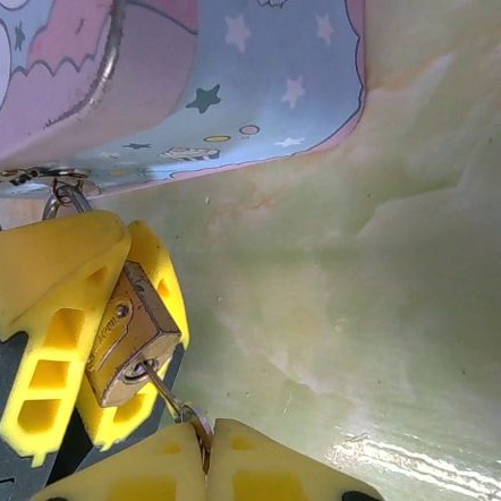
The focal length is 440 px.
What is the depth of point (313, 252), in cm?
12.8
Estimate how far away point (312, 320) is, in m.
0.13
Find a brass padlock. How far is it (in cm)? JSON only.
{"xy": [138, 333], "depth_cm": 10.5}
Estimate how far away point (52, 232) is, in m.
0.11
